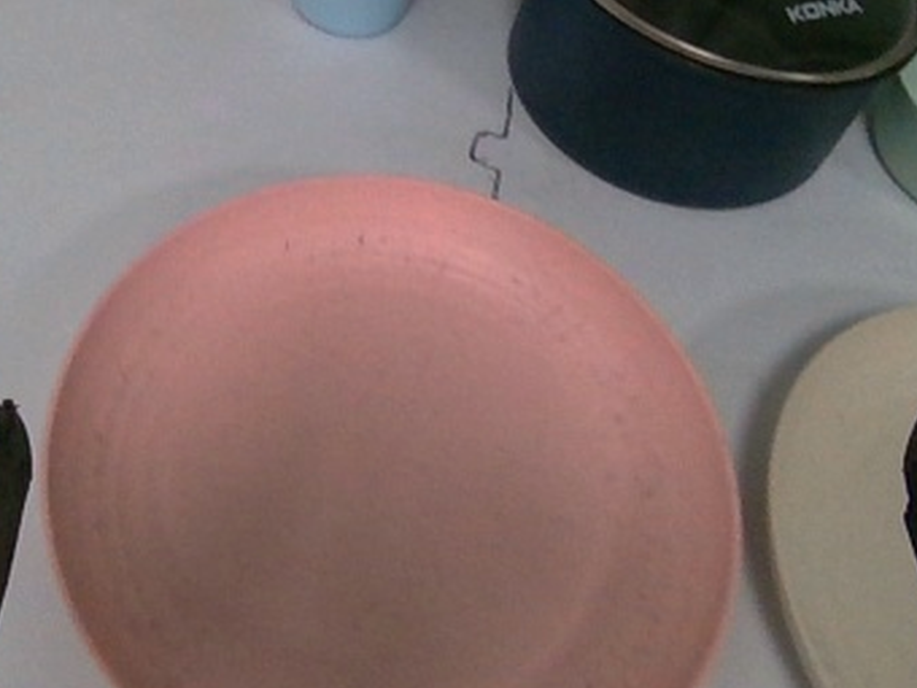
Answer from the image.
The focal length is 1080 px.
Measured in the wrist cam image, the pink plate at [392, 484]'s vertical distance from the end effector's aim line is 20 centimeters down.
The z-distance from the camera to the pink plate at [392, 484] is 37 centimeters.
